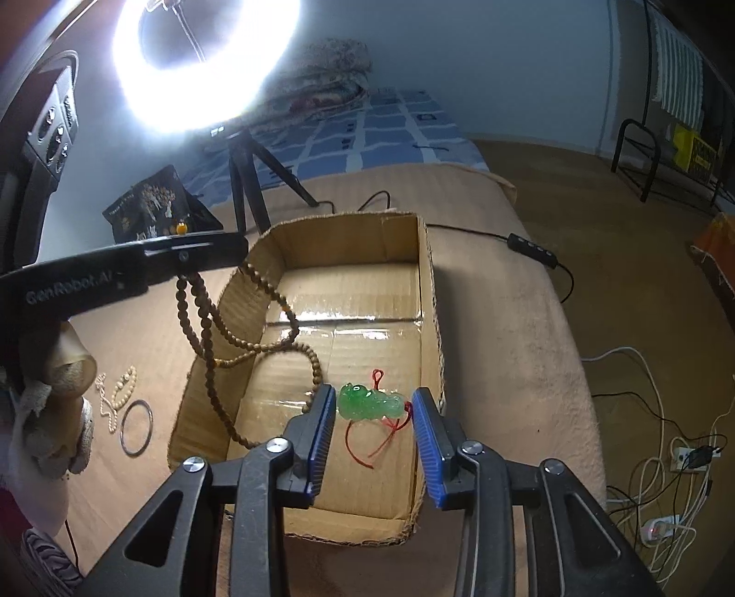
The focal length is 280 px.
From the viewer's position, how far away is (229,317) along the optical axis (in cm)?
23.4

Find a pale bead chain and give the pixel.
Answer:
[117, 395]

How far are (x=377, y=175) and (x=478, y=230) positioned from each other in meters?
0.218

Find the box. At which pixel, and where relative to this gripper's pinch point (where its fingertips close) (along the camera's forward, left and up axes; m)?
[349,239], offset (0.155, 0.022, 0.119)

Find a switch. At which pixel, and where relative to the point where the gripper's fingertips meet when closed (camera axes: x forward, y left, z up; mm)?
(533, 250), offset (161, -194, 118)

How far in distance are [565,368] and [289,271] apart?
308 mm

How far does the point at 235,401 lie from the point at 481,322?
23.3 cm

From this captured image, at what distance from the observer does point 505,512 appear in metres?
0.050

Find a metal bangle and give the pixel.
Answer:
(136, 427)

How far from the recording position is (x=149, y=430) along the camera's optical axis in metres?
0.226

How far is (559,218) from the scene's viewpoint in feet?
2.689

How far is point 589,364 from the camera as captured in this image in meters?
0.505

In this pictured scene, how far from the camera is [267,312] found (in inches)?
11.09

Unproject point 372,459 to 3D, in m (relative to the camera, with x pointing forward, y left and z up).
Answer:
(0.184, -0.002, -0.100)

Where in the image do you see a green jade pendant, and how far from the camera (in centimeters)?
[370, 404], 11.4 centimeters

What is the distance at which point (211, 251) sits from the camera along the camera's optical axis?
11.8cm

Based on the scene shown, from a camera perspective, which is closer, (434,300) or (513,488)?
(513,488)

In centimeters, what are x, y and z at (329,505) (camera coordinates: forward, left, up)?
(16.8, 2.9, -13.3)

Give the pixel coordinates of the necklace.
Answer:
(207, 331)

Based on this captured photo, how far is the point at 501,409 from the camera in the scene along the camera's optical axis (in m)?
0.198

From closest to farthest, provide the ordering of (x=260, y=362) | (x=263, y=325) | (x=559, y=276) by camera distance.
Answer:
(x=260, y=362)
(x=263, y=325)
(x=559, y=276)

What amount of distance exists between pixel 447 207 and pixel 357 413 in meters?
0.331

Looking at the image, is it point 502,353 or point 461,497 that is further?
point 502,353
